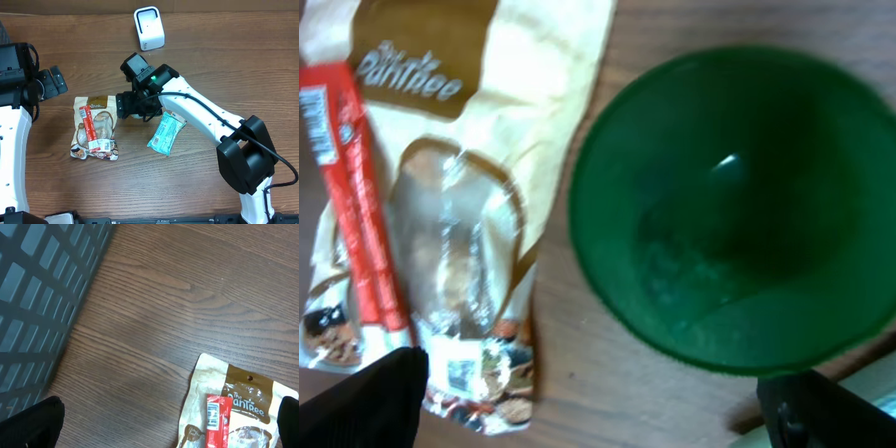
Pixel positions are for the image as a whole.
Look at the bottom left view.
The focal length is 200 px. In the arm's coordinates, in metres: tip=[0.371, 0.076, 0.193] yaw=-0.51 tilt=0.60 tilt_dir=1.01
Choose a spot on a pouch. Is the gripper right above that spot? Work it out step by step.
Pouch: pixel (241, 405)
Where the gripper would land: (160, 380)
Offset right in the picture ≈ 0.108 m
Offset up in the picture ≈ -0.030 m
Picture right, in the arm's axes = (cos(yaw), sin(yaw)) = (cos(-0.51), sin(-0.51)) = (0.873, -0.488)
Picture up, in the arm's axes = (-sin(yaw), cos(yaw)) = (0.488, 0.873)
Move = offset right × picture right + offset up × picture up = 0.108 × (0.873, -0.488) + (-0.030) × (0.488, 0.873) = (0.080, -0.079) m
Target = tip + move = (0.371, 0.076) + (0.080, -0.079) = (0.451, -0.003) m
Length of the move = √(0.080² + (-0.079)²) = 0.112 m
Lined up (within 0.02 m)? 0.112 ≥ 0.02, so no
